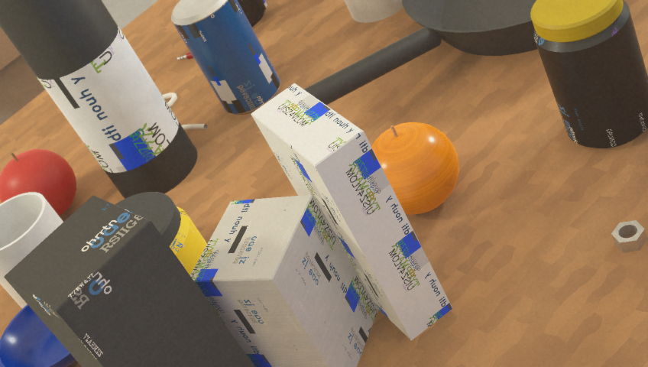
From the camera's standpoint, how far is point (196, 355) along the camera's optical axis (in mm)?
640

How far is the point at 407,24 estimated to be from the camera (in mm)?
1031

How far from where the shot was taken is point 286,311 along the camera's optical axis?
0.643m

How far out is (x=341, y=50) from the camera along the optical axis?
1049 mm

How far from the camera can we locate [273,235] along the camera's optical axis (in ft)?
2.147

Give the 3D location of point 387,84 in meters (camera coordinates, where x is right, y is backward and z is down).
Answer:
(0.060, -0.963, -0.095)

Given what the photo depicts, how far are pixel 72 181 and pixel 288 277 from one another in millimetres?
446

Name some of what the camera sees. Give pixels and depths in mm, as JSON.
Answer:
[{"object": "nut", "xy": [628, 231], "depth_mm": 690}, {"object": "box", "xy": [354, 205], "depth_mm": 633}]

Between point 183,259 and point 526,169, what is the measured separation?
0.902 ft

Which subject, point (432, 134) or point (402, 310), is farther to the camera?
point (432, 134)

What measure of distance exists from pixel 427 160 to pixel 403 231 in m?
0.111

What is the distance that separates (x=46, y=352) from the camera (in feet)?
2.829

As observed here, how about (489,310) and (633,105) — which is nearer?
(489,310)

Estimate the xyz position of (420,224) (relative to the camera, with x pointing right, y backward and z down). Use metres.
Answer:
(0.076, -0.792, 0.032)

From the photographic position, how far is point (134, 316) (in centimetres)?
60.3

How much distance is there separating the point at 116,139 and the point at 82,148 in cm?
19.9

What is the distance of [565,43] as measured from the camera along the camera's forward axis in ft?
2.336
